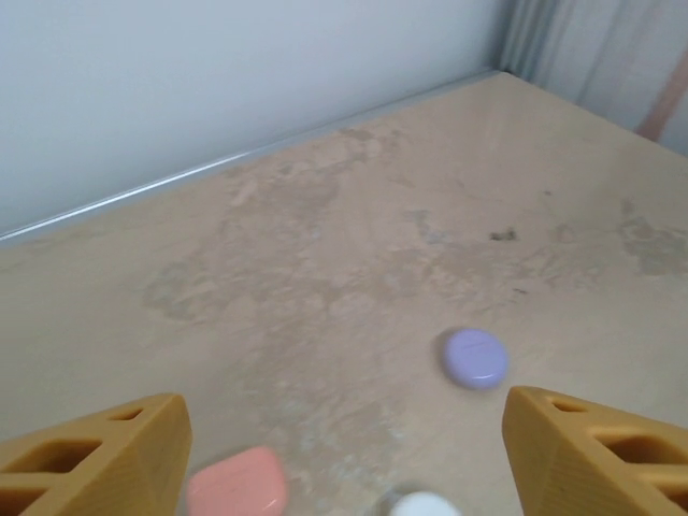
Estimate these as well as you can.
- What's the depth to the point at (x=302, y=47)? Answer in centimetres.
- 58.3 centimetres
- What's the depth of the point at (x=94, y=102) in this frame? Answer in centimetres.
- 48.0 centimetres
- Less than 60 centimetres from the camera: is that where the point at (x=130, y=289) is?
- yes
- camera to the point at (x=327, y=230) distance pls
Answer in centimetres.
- 44.3 centimetres
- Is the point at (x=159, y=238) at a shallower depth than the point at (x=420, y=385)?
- no
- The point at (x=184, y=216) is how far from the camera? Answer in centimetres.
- 45.6 centimetres
